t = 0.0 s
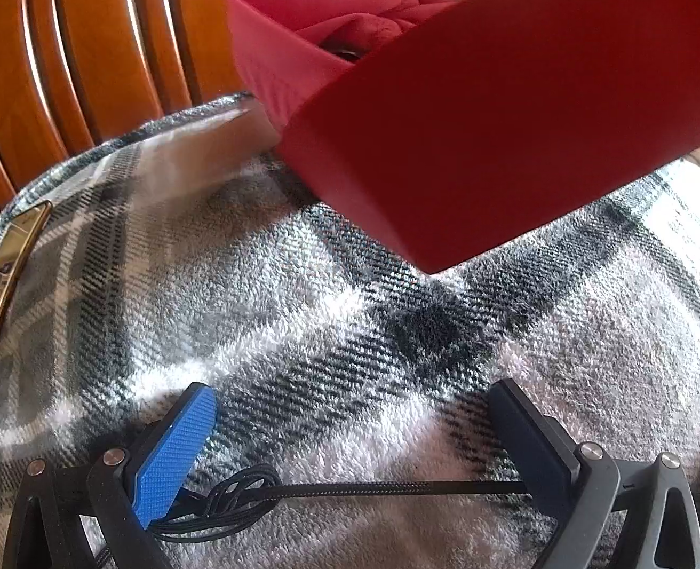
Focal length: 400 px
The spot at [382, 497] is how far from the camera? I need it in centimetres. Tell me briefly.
Around 11.3 cm.
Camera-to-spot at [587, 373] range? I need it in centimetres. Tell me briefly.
Estimated at 13.7 cm.
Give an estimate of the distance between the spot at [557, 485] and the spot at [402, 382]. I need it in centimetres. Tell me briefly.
approx 8.1 cm
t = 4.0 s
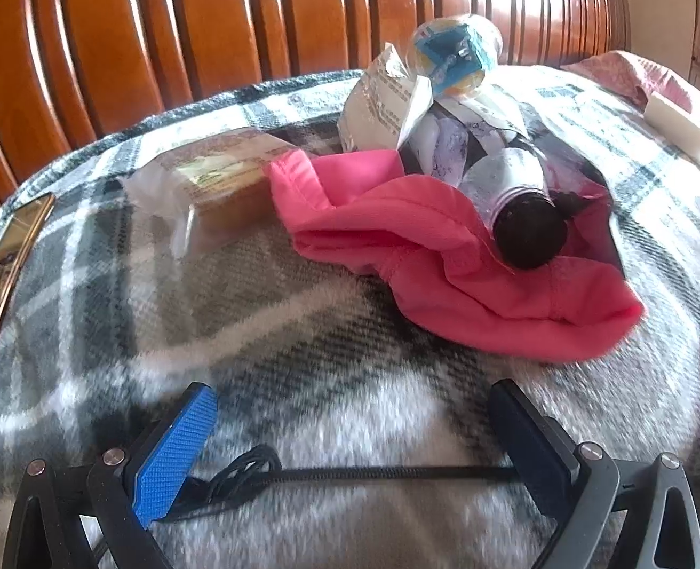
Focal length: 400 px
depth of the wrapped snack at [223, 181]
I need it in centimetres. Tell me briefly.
Depth: 19.9 cm.
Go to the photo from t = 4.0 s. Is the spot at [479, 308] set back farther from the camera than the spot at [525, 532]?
Yes
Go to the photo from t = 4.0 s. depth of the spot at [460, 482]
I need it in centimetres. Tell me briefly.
11.3 cm or so.
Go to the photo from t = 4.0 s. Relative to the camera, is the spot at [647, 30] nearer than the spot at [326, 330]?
No
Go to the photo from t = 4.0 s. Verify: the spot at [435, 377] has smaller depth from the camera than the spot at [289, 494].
No
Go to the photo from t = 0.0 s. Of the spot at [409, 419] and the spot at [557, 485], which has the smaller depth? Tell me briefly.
The closer one is the spot at [557, 485].
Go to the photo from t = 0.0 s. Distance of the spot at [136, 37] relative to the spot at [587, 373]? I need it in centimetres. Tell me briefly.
Roughly 46.4 cm.
